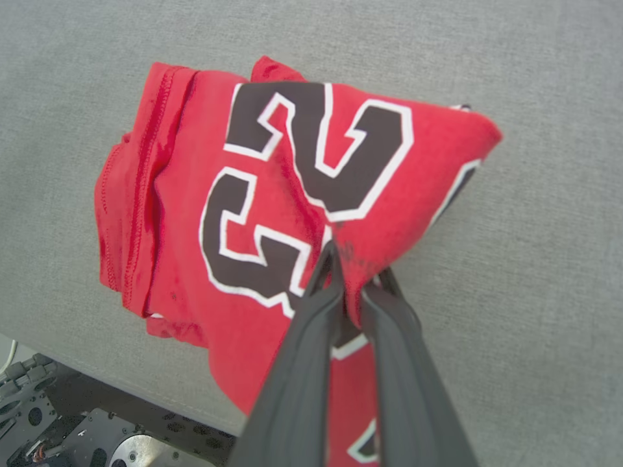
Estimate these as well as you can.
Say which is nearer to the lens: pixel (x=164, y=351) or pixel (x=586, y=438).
pixel (x=586, y=438)

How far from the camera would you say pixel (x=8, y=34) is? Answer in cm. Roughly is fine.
32 centimeters

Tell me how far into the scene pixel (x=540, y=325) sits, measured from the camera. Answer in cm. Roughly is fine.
17 centimeters

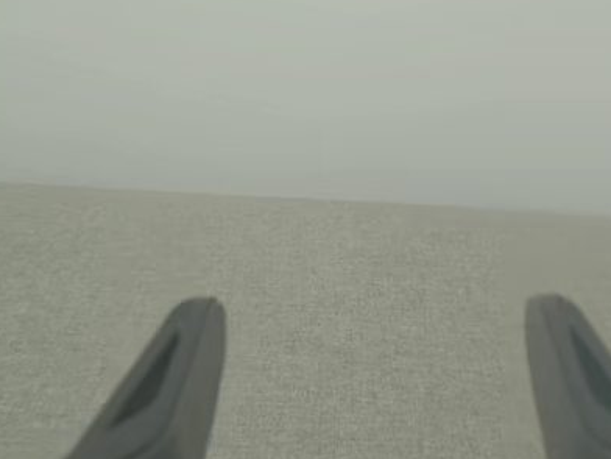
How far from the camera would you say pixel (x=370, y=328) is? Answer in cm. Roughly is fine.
35 centimeters

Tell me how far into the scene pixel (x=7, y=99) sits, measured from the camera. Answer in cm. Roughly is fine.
66 centimeters

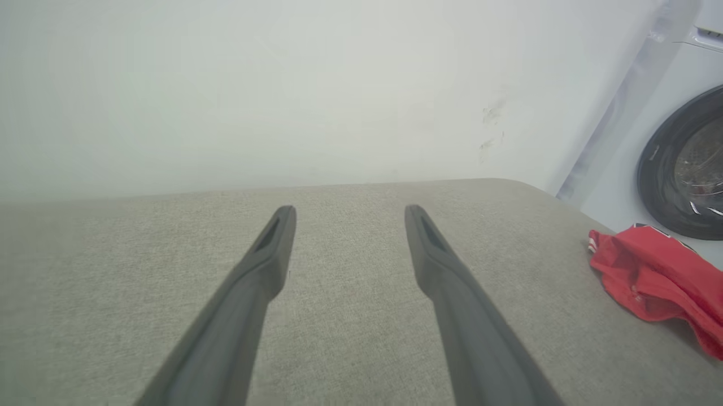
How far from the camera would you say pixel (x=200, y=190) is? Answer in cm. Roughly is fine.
51 centimeters

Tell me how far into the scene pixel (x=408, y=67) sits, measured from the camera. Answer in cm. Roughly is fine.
57 centimeters

